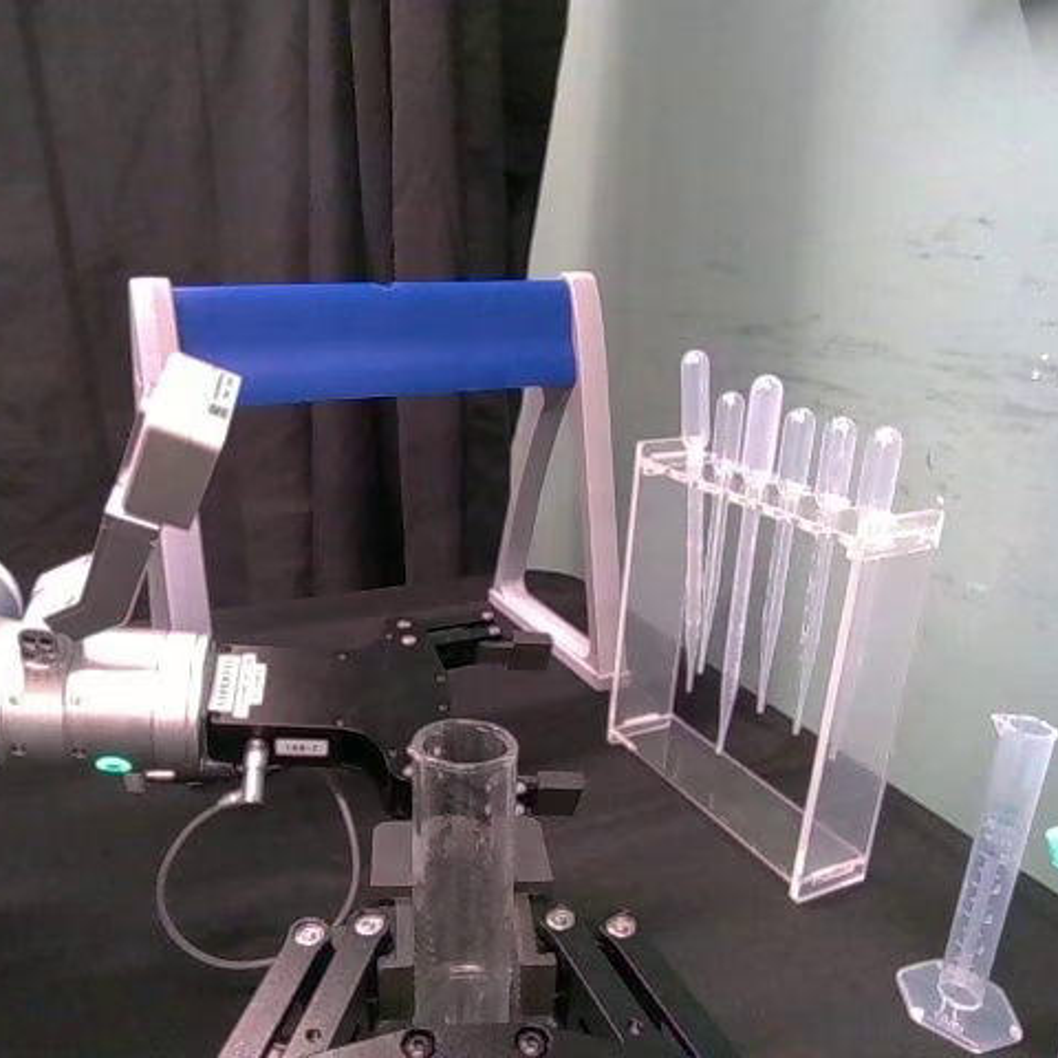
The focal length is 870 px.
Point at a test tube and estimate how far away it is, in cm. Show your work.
Location: (481, 937)
Edge pixels: (415, 872), (512, 872)
Apparent span = 512 − 415 = 97 px
True span ≈ 1.6 cm
Depth = focal length × true span / apparent span = 870 × 1.6 / 97 = 14.4 cm
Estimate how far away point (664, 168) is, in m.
1.036
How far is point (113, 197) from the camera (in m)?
1.043
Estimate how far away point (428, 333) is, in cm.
53.5
